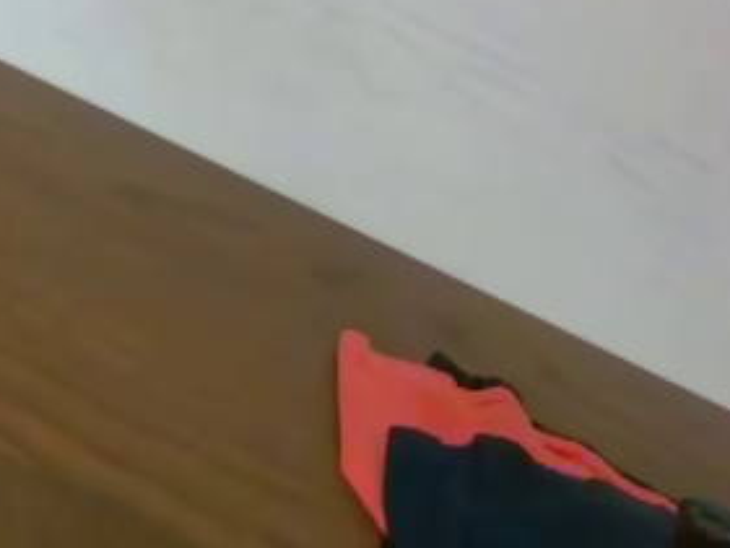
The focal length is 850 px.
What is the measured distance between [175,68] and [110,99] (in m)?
0.056

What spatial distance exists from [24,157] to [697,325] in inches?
19.15

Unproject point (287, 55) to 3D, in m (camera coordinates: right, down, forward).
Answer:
(-0.056, -0.152, 0.585)

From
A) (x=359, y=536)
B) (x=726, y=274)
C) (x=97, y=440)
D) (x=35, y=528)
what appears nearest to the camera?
(x=35, y=528)

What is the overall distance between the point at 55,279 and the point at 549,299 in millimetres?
379

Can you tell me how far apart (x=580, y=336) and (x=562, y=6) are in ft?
0.789

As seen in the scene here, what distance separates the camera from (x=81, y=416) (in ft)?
1.116

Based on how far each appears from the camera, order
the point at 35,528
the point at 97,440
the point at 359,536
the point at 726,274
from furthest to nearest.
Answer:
the point at 726,274 > the point at 359,536 > the point at 97,440 > the point at 35,528

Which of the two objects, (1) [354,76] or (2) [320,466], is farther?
(1) [354,76]

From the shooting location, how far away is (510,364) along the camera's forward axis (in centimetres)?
56.7

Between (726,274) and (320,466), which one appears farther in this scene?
(726,274)

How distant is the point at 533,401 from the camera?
21.32 inches

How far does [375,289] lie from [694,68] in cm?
25.0

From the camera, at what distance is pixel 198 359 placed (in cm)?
41.1

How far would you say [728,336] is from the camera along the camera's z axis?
65.5 centimetres

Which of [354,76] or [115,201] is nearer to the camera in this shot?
[115,201]

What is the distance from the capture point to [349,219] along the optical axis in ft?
2.080

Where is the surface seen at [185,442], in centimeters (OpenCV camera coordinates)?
(-7.8, 7.3, 35.8)

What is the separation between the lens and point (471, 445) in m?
0.436

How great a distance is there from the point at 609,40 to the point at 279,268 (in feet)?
0.859

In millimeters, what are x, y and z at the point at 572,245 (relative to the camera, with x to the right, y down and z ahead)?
(145, -21, 632)

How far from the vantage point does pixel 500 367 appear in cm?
55.6

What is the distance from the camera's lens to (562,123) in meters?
0.597
